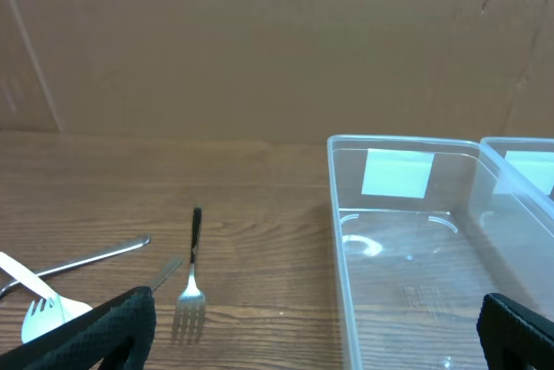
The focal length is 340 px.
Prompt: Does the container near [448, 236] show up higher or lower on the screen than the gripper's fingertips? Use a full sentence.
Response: In the frame, the container near [448, 236] appears higher than the gripper's fingertips.

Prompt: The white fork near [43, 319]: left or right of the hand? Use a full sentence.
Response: To bring the tool in line with the white fork near [43, 319], nudge it left.

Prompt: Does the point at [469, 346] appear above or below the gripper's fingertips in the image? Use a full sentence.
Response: In the image, the point at [469, 346] is below the gripper's fingertips.

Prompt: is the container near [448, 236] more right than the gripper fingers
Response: yes

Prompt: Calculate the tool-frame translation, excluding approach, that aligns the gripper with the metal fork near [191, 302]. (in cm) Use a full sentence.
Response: Aligning the claw with the metal fork near [191, 302] in the gripper's frame takes 11.3cm to the left and 15.0cm down.

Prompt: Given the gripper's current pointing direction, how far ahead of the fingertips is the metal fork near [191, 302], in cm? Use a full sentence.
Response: The metal fork near [191, 302] lies ahead of the gripper tips, along the gripper axis, by 14.8cm.

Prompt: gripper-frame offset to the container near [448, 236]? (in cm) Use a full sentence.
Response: Measured from the fingertips in gripper coordinates, the container near [448, 236] lies 15.4cm to the right, 15.7cm down and 26.0cm forward.

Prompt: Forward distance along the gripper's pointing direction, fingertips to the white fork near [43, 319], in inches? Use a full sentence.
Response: To be level with the white fork near [43, 319], the gripper must still advance 4.4in.

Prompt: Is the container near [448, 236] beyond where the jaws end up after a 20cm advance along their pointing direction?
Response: yes

